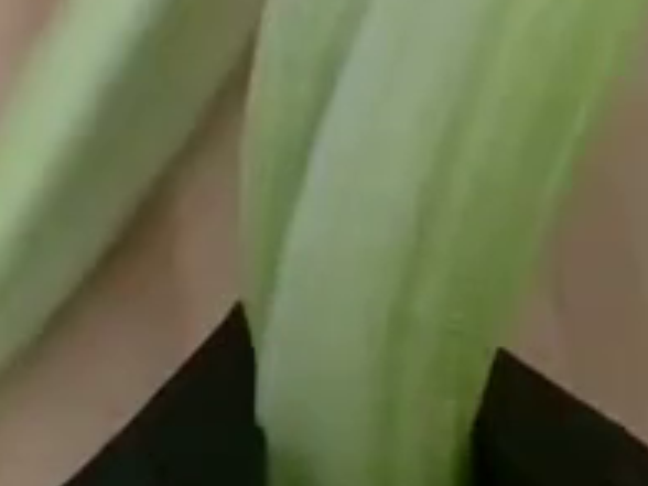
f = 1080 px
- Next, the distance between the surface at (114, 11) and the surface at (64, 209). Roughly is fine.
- roughly 1 inch
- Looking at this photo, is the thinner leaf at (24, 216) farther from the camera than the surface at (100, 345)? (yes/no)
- no
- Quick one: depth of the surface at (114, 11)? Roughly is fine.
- roughly 4 inches
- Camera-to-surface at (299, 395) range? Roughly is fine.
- roughly 3 inches
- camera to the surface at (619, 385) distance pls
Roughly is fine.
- roughly 5 inches
